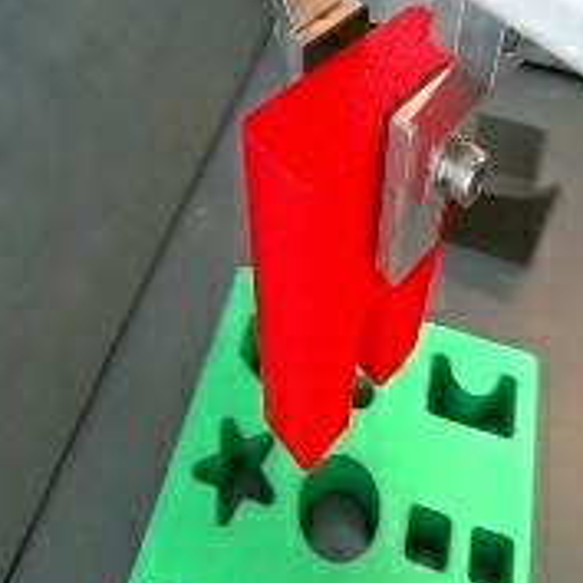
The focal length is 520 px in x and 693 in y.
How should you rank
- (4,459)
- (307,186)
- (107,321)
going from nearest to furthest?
(307,186), (4,459), (107,321)

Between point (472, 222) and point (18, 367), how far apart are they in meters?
0.37

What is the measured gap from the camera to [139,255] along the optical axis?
46.7 cm

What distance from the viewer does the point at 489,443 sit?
334 mm

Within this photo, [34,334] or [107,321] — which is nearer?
[34,334]

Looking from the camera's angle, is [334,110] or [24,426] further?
[24,426]

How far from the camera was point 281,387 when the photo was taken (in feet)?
0.55

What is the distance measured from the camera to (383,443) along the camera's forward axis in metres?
0.34

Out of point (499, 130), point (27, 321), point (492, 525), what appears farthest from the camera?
point (499, 130)

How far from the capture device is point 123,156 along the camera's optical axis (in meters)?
0.47

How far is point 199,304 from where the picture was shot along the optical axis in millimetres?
459

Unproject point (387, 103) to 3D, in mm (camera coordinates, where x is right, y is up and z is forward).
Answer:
(23, 34, 123)

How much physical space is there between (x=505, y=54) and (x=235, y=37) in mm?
528

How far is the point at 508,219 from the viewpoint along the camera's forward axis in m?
0.43

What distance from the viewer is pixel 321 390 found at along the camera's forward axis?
6.42 inches

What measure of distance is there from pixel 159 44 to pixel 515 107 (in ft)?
1.24

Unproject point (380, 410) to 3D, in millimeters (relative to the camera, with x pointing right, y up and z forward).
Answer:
(61, -61, 349)

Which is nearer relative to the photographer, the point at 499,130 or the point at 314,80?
the point at 314,80

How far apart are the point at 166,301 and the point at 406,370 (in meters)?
0.22

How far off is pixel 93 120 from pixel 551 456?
1.402 ft

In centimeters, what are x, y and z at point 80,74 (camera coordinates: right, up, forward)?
(-17.8, 13.8, 45.4)

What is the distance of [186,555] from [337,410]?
7.12 inches

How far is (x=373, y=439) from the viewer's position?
0.34 meters
